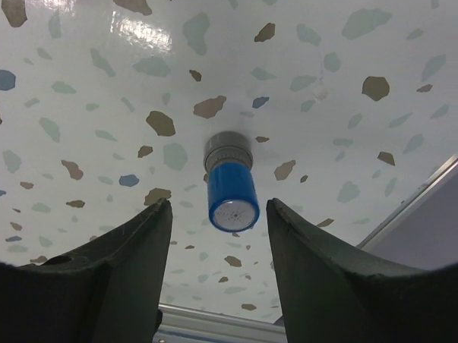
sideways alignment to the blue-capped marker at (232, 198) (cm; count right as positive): 0.8
